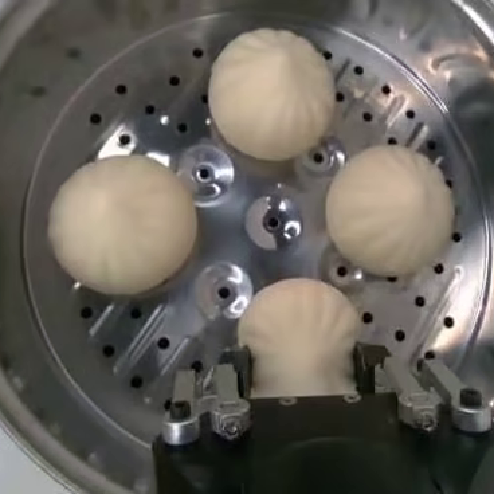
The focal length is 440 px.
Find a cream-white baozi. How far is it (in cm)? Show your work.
Pixel: (389, 202)
Endpoints: (390, 146), (390, 275)
Span in the image = 275 - 146 = 129 px
Actual span ≈ 7.2 cm
Depth = focal length × actual span / span in the image = 440 × 7.2 / 129 = 24.6 cm
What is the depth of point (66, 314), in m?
0.24
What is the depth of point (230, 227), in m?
0.27
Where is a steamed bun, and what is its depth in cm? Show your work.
Pixel: (121, 216)
Endpoints: (71, 275), (174, 173)
Span in the image = √((174 - 71)² + (275 - 173)²) = 145 px
Actual span ≈ 7.4 cm
Depth = focal length × actual span / span in the image = 440 × 7.4 / 145 = 22.5 cm
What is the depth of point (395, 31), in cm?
27.6
